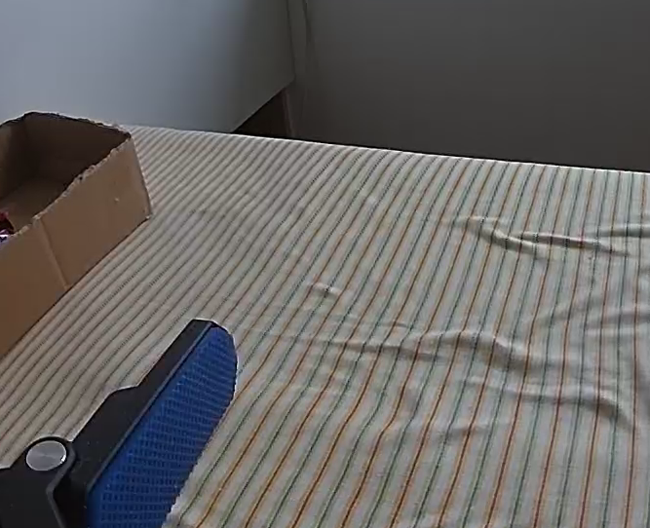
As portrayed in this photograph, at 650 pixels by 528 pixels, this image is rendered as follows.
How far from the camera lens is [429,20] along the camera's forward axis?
2.587 ft

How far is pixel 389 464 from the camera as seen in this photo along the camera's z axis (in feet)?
0.84

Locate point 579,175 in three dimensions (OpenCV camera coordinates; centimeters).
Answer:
(18.4, -6.2, 40.4)

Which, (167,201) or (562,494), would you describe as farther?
(167,201)

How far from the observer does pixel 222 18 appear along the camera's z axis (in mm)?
747

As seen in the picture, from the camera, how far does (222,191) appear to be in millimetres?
453

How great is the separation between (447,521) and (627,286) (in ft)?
0.58

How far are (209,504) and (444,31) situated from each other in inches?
28.53

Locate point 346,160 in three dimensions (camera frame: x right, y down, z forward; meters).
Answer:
(0.016, -0.080, 0.461)

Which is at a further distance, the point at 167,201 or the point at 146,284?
the point at 167,201

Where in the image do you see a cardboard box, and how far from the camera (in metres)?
[78,226], 0.373 metres

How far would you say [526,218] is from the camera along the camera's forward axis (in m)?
0.38

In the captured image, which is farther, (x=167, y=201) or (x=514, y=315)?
(x=167, y=201)

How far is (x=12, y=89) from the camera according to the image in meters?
0.48

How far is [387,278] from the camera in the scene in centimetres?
35.4

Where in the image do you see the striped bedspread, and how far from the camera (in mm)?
[526,323], 307 mm

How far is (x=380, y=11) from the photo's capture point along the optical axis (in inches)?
32.07

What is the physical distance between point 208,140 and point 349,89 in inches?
18.12

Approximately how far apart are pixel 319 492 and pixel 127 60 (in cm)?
52.8
